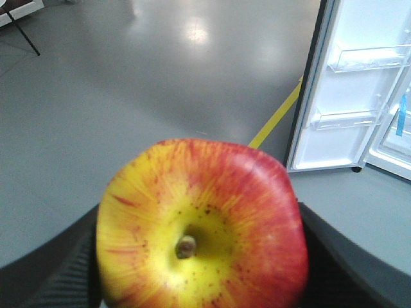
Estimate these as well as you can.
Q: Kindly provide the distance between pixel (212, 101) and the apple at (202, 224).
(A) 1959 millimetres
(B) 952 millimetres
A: A
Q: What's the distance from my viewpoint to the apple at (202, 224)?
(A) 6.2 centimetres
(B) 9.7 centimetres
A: B
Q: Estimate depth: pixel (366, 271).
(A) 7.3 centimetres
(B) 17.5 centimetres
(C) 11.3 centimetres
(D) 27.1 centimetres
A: A
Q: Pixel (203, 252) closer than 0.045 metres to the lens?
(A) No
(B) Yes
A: A
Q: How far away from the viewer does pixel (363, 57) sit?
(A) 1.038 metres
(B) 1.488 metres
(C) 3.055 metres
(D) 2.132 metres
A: A
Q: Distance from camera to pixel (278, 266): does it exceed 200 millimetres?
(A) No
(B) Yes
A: A
